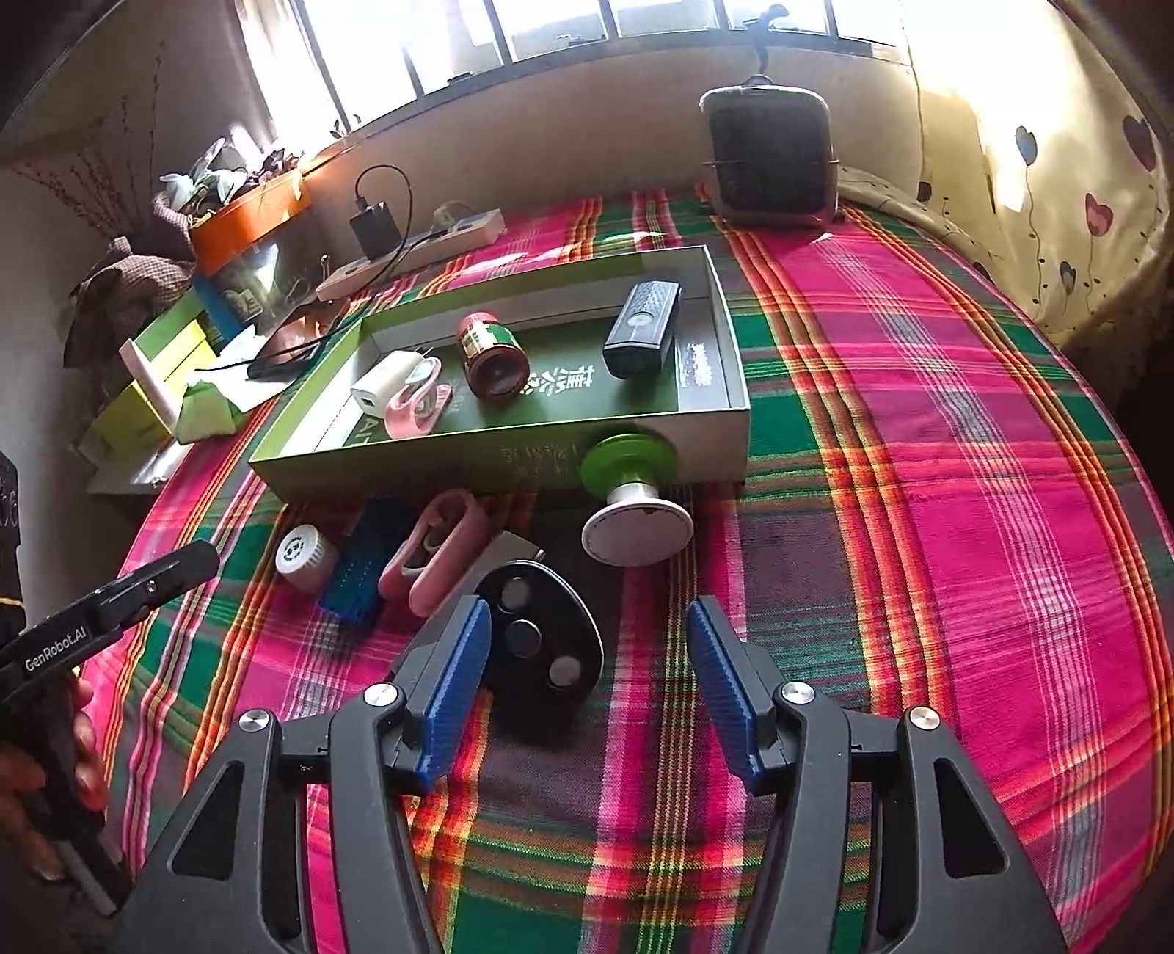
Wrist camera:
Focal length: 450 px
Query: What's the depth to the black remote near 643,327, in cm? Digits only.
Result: 19.9
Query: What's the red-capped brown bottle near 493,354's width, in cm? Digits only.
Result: 2.9
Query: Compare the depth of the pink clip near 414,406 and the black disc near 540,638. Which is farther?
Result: pink clip
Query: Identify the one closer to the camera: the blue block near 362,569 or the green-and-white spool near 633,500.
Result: green-and-white spool
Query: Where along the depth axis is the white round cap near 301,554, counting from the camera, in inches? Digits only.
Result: 6.5
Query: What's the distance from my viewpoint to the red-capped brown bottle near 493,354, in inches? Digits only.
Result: 8.0
